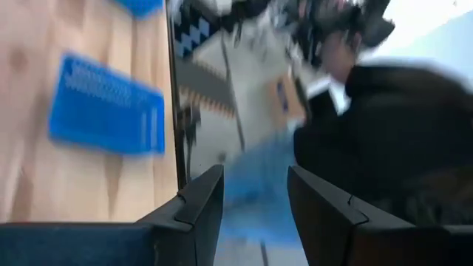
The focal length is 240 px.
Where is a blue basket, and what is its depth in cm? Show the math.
Position in the image: (107, 114)
Edge pixels: (103, 149), (120, 74)
Span in the image = √((120 - 103)² + (149 - 74)²) = 77 px
True span ≈ 11.8 cm
Depth = focal length · true span / span in the image = 240 · 11.8 / 77 = 36.8 cm
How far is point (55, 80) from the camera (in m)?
0.337
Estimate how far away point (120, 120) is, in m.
0.393
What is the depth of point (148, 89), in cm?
40.5
